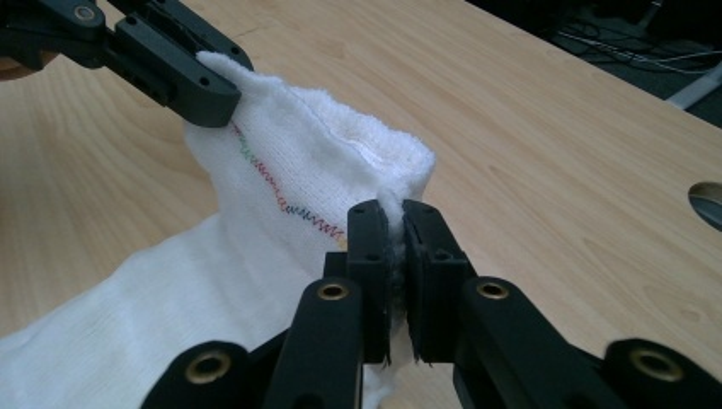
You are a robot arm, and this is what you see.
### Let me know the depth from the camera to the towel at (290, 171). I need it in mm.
116

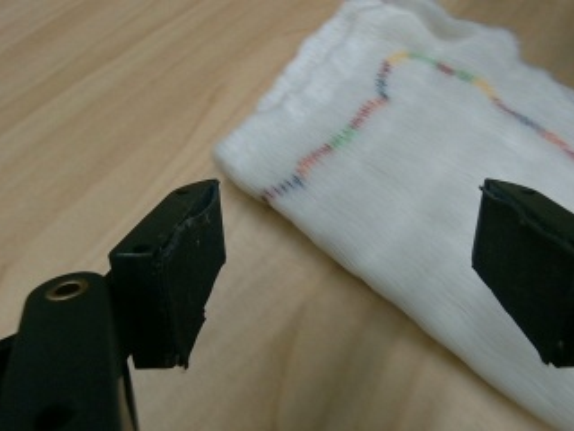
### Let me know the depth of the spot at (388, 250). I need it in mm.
141

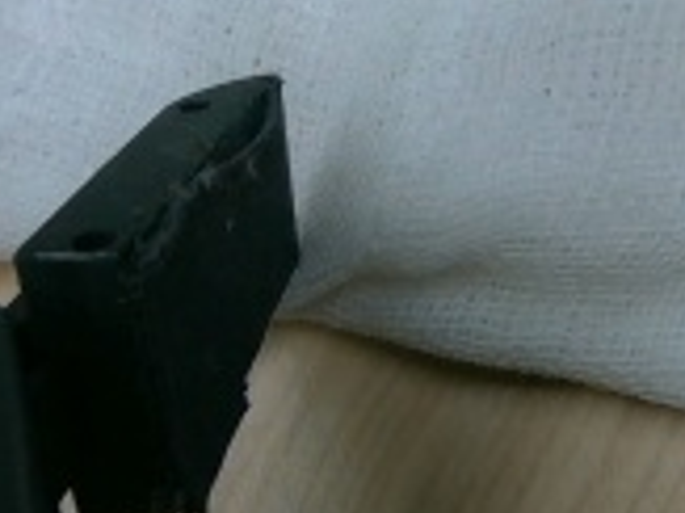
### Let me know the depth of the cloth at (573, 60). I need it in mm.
95

